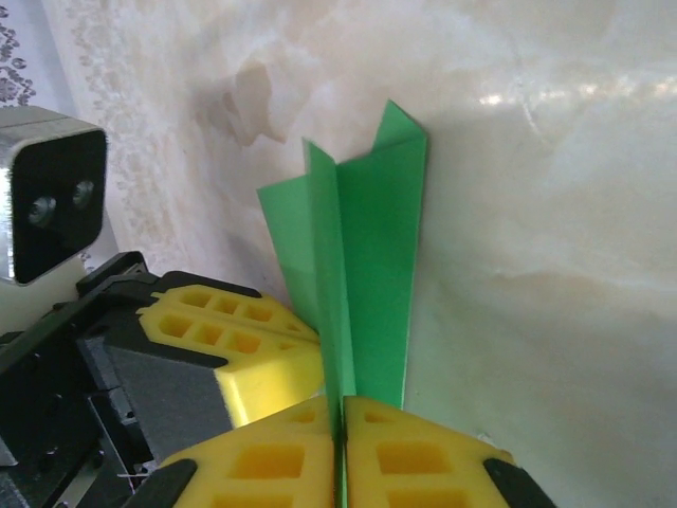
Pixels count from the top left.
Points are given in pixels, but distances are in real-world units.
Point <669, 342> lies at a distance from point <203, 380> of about 11 cm.
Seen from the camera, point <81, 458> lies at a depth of 13 cm.
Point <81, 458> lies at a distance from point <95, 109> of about 39 cm.
